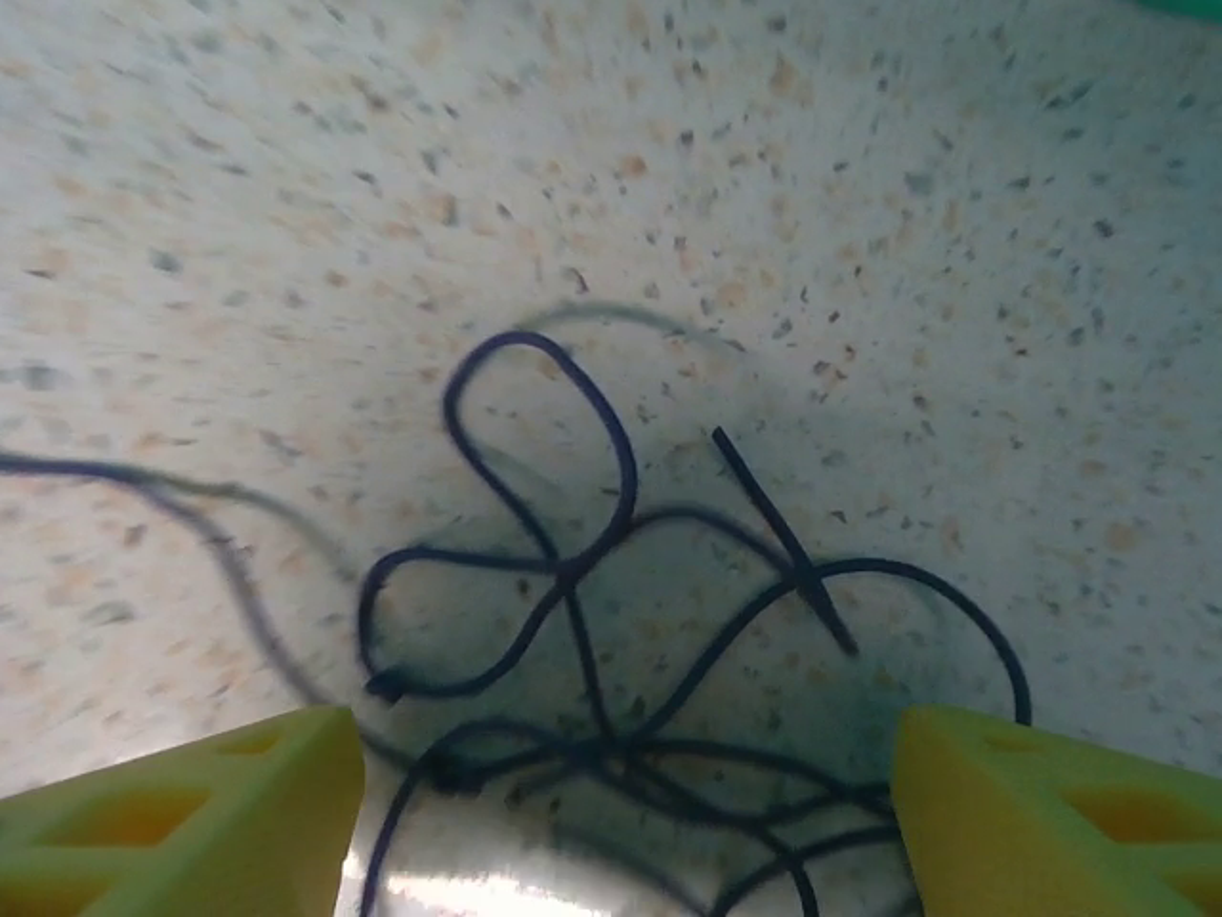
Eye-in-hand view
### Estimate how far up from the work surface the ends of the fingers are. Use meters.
The drop is 0.015 m.

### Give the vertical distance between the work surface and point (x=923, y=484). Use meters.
Its height is 0.000 m.

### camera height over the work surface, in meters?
It's 0.110 m up.

